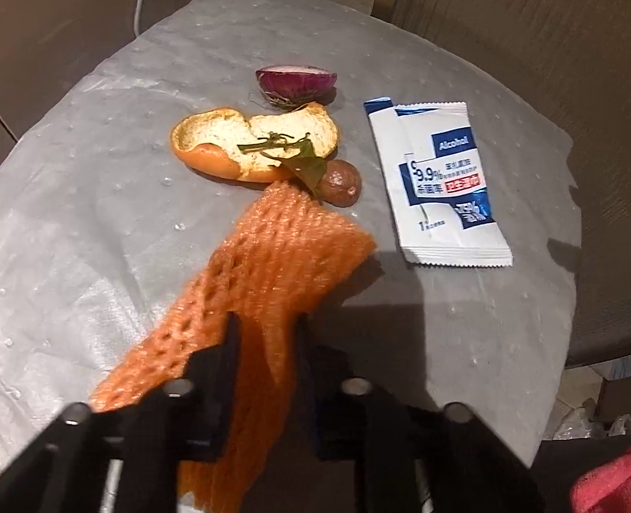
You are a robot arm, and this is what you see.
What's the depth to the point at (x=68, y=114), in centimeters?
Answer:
16.1 centimeters
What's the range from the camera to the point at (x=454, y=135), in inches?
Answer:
7.4 inches
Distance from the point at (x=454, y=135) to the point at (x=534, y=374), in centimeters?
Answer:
14.9 centimeters
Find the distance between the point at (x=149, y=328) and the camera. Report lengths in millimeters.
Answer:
128 millimeters
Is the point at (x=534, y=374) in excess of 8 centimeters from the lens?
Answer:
yes
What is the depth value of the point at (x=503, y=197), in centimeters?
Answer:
19.1 centimeters
